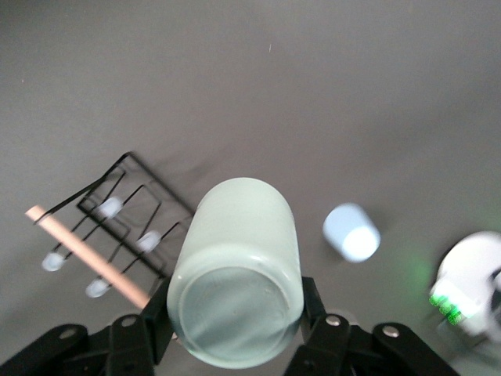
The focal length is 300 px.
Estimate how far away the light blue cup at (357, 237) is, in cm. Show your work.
Actual span: about 10.3 cm
Edge pixels: (331, 211), (373, 253)
Apparent span = sqrt((373 - 331)^2 + (253 - 211)^2) = 59 px
Distance = focal length * actual span / apparent span = 300 * 10.3 / 59 = 52.4 cm
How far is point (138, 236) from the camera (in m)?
0.539
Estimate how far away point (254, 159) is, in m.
0.516
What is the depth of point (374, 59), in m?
0.484
